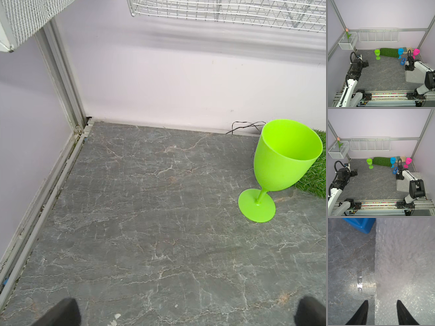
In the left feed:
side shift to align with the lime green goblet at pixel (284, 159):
right 135 millimetres
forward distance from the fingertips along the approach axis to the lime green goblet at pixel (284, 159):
217 millimetres
